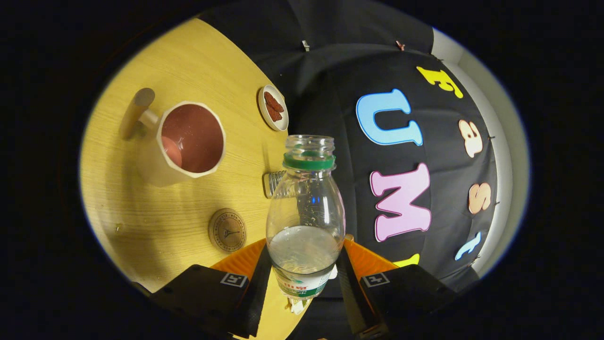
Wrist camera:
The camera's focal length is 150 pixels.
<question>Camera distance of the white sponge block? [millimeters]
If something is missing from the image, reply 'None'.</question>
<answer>None</answer>
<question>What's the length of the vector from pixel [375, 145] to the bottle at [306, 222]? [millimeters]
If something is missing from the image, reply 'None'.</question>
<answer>621</answer>
